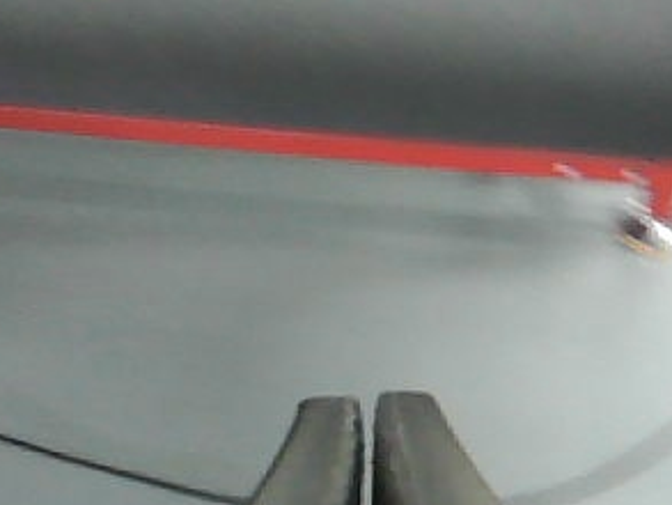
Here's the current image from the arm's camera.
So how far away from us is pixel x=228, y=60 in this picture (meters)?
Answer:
0.534 m
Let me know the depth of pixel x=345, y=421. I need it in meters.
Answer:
0.101 m
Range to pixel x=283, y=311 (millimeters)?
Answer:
1277 mm
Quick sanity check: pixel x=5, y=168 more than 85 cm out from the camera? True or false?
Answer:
true
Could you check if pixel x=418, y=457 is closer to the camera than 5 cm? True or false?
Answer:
false
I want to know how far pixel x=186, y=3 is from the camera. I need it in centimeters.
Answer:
54.6 cm
